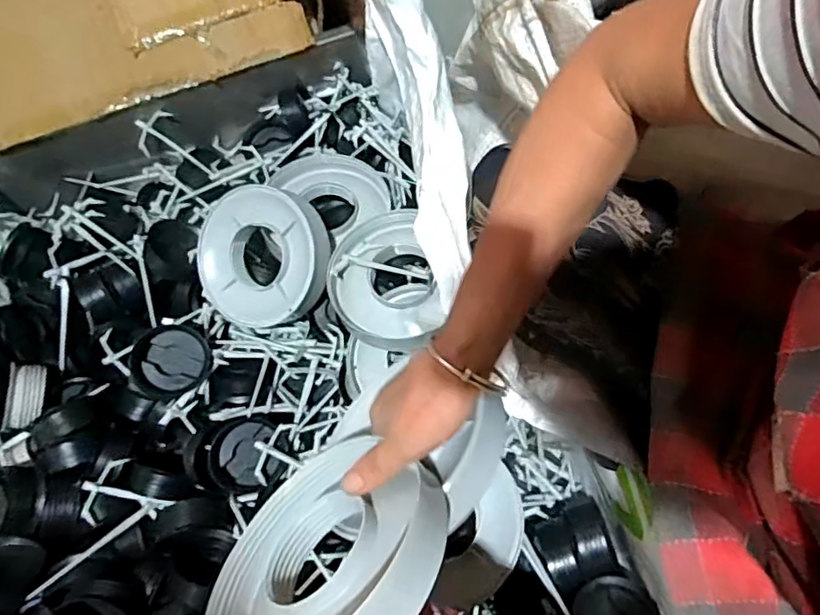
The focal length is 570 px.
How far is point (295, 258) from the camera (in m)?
0.63
